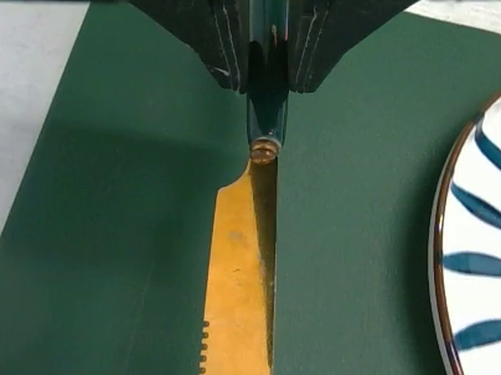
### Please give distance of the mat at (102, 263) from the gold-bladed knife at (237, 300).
approx 65 mm

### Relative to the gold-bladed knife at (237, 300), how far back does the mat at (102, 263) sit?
It's 47 mm farther away.

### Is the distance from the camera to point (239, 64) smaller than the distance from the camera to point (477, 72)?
Yes.

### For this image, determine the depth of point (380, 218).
Around 183 mm.

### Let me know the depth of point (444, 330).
It's about 162 mm away.

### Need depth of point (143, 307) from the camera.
Roughly 157 mm.

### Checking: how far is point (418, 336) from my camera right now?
169 mm from the camera.

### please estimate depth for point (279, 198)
Approximately 179 mm.

